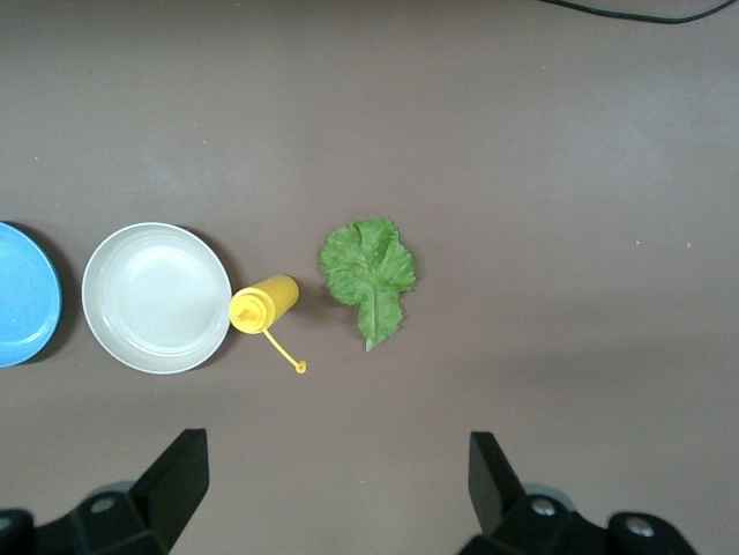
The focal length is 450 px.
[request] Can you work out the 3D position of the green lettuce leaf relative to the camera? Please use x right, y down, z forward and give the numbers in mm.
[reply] [-9, -21, 567]
